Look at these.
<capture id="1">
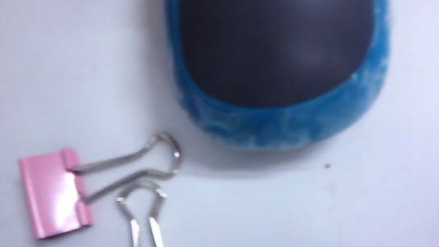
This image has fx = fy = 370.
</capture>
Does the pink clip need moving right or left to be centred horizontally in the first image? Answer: right
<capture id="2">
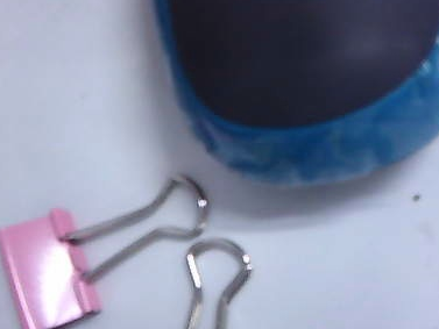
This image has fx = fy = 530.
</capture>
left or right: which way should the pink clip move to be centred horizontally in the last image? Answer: right
